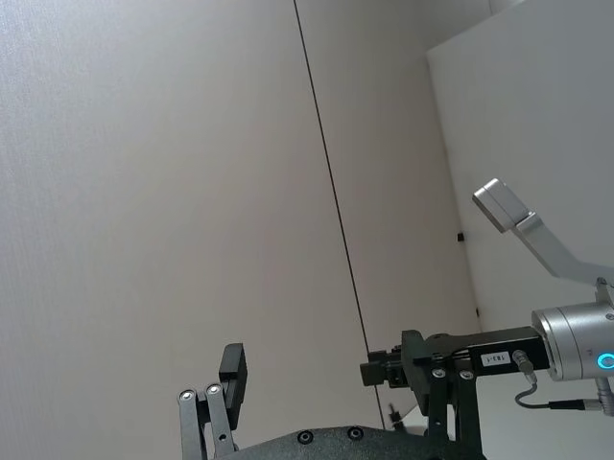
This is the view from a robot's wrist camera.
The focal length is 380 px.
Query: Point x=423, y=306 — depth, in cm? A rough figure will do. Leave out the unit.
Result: 71
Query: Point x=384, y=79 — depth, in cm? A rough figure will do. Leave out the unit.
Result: 74
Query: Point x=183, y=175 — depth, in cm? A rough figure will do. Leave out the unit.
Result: 42
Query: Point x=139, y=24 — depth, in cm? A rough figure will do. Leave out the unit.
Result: 41
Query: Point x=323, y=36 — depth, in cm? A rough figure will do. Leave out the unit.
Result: 63
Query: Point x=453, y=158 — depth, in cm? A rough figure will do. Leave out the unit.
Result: 85
